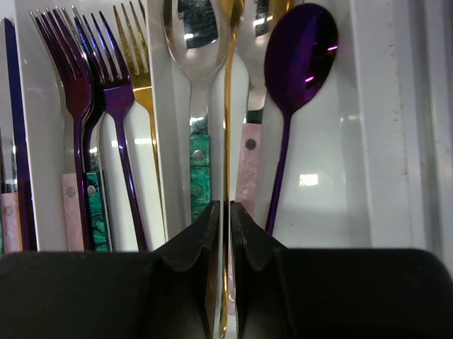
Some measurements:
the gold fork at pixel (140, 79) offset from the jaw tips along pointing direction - 7.3 cm
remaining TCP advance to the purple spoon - 6.0 cm
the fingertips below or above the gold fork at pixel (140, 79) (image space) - below
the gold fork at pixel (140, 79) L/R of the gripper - left
